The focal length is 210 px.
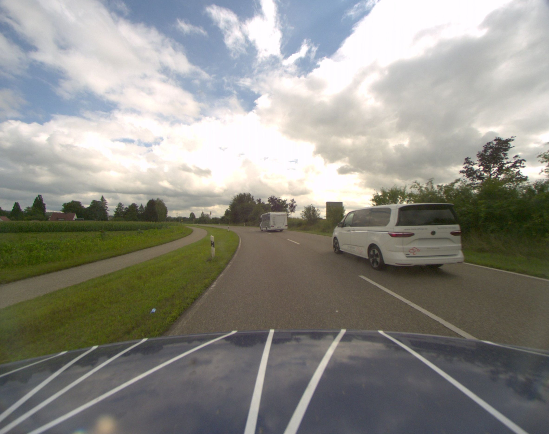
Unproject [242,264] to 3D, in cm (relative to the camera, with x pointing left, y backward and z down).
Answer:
(130, -838, 190)

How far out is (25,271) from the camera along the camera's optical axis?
25.5 ft

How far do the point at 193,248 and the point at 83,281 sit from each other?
7.16 m

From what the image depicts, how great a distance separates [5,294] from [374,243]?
10.2m

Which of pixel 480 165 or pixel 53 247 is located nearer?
pixel 53 247

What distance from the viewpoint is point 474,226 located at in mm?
4112

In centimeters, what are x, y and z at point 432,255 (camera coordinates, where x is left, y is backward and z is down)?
(-305, -409, 74)

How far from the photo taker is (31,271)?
7.91 m

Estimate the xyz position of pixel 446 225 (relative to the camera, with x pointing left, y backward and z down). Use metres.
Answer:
(-3.30, -4.10, 0.17)

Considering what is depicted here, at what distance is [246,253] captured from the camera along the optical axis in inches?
437

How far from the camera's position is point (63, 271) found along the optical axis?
8.05 m

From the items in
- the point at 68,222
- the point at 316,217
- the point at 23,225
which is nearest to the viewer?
the point at 316,217

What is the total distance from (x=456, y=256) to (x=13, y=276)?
12.7 m

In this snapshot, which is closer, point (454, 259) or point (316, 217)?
point (454, 259)

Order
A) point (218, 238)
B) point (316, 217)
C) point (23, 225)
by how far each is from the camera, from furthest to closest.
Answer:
point (23, 225) → point (316, 217) → point (218, 238)

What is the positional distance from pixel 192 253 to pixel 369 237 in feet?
30.5

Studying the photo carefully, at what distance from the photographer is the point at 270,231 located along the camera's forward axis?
3054 cm

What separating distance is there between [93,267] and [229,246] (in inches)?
277

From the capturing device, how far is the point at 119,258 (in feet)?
36.0

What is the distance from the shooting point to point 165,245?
54.8ft

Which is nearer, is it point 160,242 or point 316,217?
point 160,242

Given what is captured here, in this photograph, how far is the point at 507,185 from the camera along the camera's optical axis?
9599 mm

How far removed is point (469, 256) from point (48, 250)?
15902 millimetres
